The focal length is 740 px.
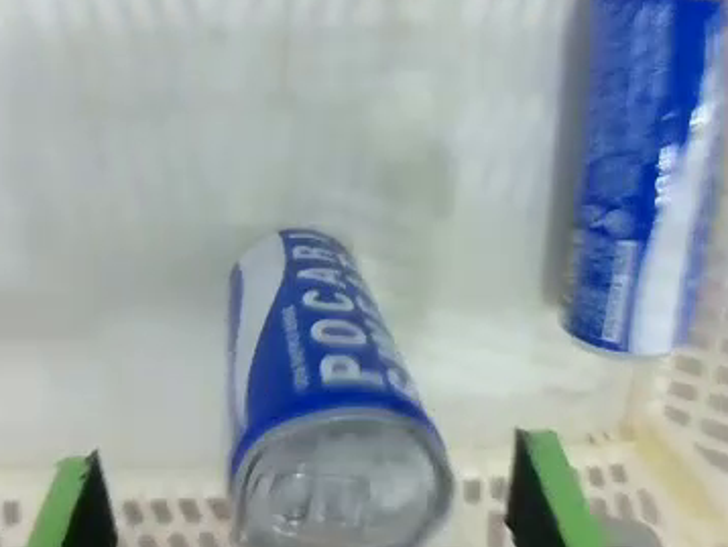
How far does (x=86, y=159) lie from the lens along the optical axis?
0.249 metres

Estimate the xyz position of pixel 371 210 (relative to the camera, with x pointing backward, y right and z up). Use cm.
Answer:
(-27.4, 0.3, 2.3)

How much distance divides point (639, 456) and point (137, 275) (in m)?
0.231

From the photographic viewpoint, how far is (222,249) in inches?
10.62

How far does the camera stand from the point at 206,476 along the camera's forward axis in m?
0.297

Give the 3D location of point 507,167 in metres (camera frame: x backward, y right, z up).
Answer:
(-0.276, 0.055, 0.040)

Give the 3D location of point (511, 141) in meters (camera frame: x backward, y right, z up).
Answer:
(-0.273, 0.056, 0.050)

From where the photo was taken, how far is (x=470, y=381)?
0.307m

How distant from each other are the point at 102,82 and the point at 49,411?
0.451 ft

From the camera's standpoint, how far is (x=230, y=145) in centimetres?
25.6

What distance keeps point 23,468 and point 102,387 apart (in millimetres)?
58

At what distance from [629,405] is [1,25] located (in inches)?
12.04

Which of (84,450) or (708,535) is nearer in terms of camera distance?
(708,535)

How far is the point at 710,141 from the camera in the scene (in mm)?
235

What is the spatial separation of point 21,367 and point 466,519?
0.619ft

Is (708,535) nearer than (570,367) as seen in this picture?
Yes

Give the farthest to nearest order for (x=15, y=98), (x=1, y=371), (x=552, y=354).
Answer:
(x=552, y=354)
(x=1, y=371)
(x=15, y=98)

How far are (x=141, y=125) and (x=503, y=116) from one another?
13.3 cm

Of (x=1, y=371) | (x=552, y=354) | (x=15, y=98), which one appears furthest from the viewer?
(x=552, y=354)

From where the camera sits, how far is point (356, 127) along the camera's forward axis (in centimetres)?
26.2

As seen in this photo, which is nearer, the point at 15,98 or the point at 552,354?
the point at 15,98

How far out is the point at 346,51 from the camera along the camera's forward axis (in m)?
0.251

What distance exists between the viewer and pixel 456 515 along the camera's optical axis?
28.0 cm
